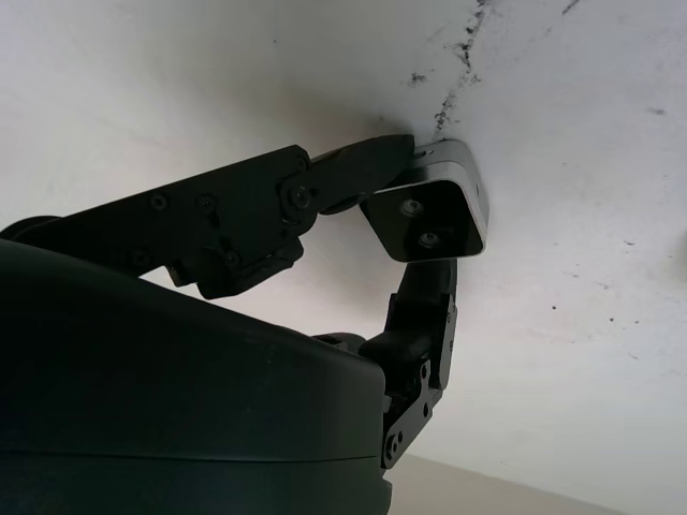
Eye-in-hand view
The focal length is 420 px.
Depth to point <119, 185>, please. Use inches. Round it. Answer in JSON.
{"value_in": 9}
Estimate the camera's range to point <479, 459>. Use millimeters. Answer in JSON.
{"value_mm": 545}
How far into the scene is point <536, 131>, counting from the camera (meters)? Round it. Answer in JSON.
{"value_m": 0.15}
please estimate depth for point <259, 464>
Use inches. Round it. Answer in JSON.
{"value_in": 3}
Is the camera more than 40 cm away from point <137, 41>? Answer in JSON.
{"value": false}
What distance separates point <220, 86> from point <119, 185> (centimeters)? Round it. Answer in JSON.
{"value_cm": 11}
